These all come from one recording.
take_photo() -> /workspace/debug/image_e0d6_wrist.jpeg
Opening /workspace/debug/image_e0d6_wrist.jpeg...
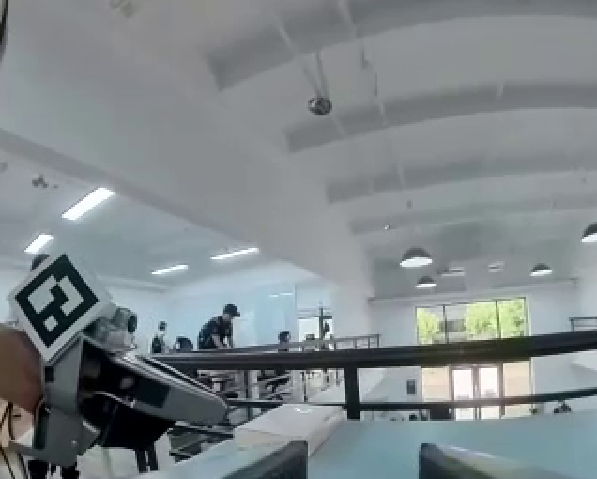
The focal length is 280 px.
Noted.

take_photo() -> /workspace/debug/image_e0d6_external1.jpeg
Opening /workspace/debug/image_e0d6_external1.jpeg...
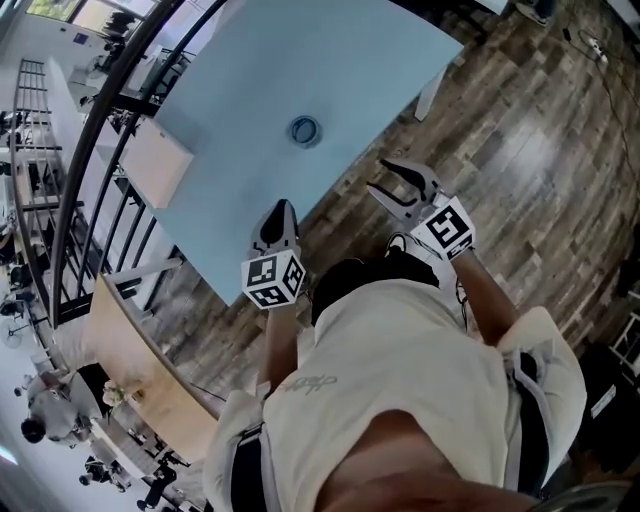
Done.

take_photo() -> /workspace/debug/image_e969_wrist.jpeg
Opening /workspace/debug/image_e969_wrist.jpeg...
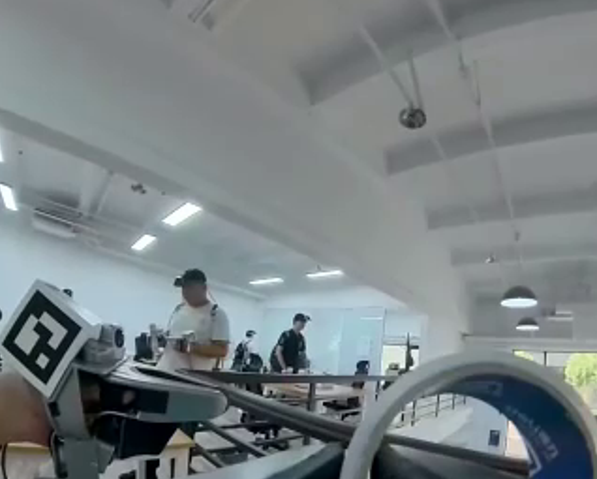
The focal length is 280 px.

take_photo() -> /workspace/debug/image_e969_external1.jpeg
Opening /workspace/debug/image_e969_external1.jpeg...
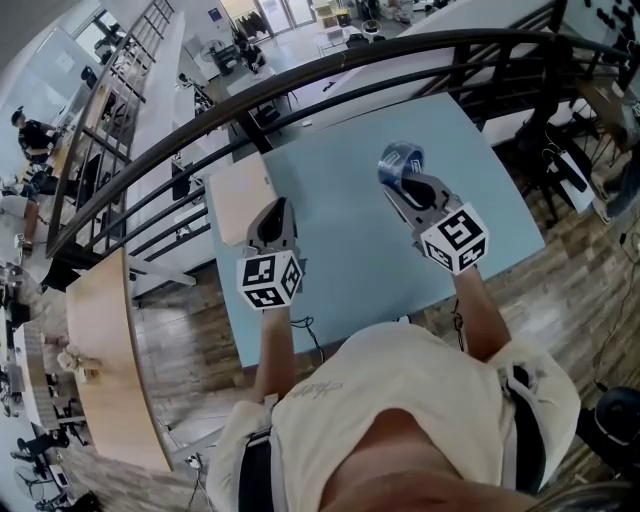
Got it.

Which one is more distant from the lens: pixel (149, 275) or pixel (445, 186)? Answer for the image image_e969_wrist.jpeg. Pixel (149, 275)
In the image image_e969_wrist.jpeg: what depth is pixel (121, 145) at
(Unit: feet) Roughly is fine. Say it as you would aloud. Five feet
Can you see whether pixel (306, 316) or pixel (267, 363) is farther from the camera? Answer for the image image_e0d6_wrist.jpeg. Pixel (306, 316)
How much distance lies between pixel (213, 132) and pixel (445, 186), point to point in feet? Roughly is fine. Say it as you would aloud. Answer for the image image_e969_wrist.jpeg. Eleven feet
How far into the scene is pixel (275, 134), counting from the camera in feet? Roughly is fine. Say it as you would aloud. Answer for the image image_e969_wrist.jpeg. Eight feet
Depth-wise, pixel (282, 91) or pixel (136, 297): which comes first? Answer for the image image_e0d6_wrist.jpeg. Pixel (282, 91)
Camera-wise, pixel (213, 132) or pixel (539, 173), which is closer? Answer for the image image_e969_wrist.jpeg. Pixel (213, 132)
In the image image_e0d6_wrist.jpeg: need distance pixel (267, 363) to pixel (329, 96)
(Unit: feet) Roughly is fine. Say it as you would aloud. Ten feet
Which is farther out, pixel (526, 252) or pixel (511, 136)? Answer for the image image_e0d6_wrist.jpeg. Pixel (526, 252)
